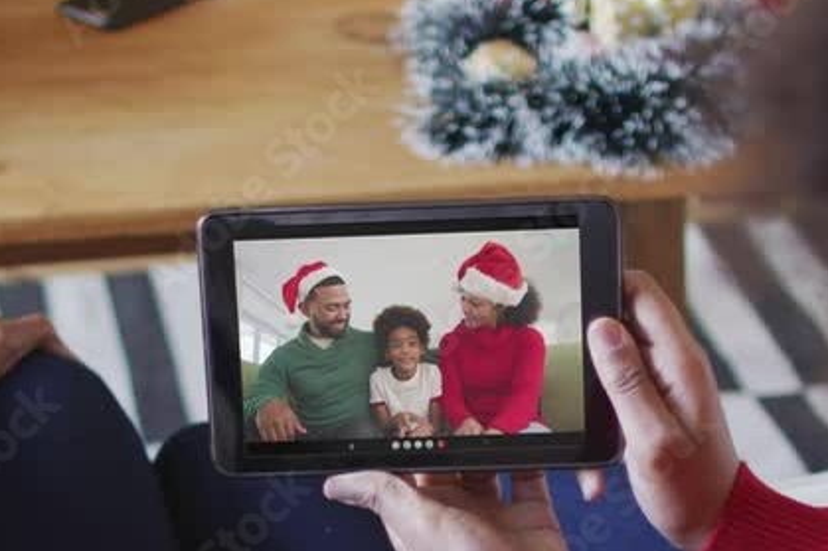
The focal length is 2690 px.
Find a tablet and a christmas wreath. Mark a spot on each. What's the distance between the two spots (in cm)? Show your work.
Tablet: at (408, 336), depth ≈ 154.1 cm
Christmas wreath: at (574, 58), depth ≈ 199.2 cm
Gap in the image plane ≈ 25.8 cm
Depth gap = 199.2 - 154.1 = 45.1 cm
Straight-line distance = sqrt(gap in the image plane^2 + depth gap^2) = sqrt(25.8^2 + 45.1^2) = 52.0 cm
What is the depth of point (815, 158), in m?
1.07
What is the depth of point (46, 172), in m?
1.95
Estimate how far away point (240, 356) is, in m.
1.54
